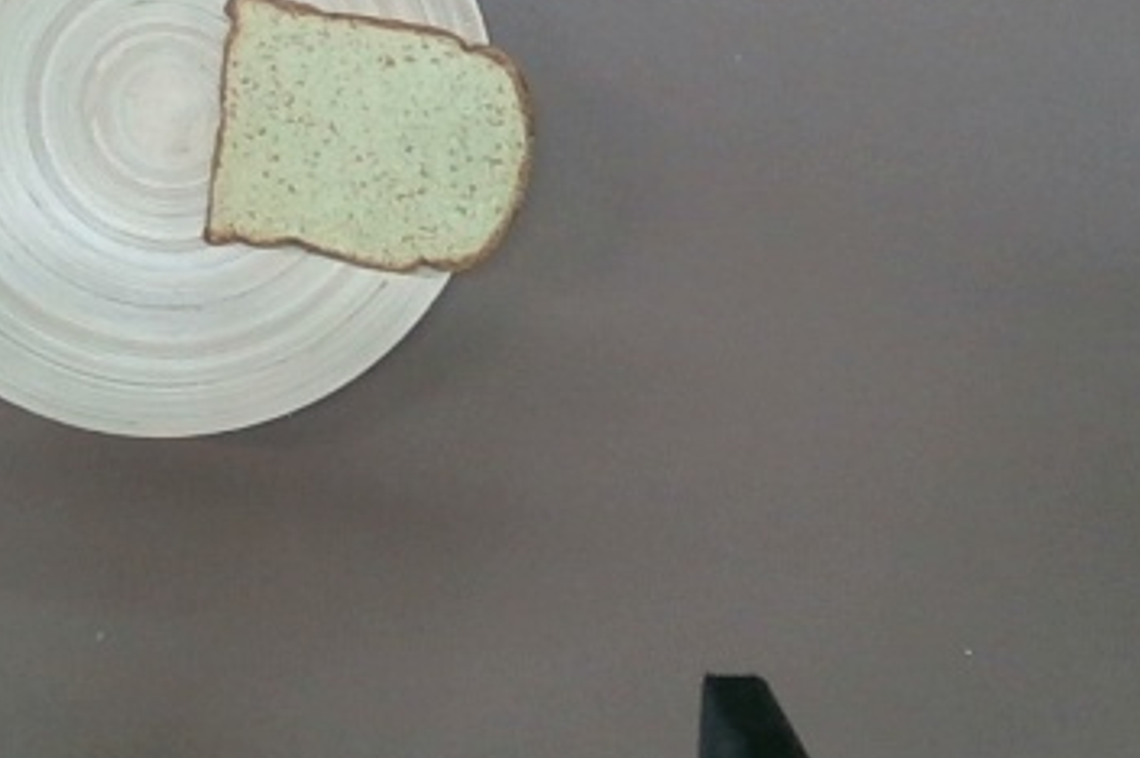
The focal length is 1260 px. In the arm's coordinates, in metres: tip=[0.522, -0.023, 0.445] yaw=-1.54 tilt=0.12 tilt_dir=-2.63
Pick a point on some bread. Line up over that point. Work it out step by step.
Bread: at (374, 137)
Spot straight below the gripper: (339, 185)
Offset right in the picture ≈ 0.016 m
Offset up in the picture ≈ 0.022 m
Picture right, in the arm's axes = (cos(yaw), sin(yaw)) = (cos(-1.54), sin(-1.54)) = (0.031, -1.000)
Picture up, in the arm's axes = (-sin(yaw), cos(yaw)) = (1.000, 0.031)
Move = offset right · picture right + offset up · picture up = 0.016 · (0.031, -1.000) + 0.022 · (1.000, 0.031) = (0.022, -0.015) m
Goal = tip + move = (0.522, -0.023) + (0.022, -0.015) = (0.544, -0.038) m
Length of the move = √(0.022² + (-0.015)²) = 0.027 m
Lined up before the move (within 0.02 m)? 0.027 ≥ 0.02, so no
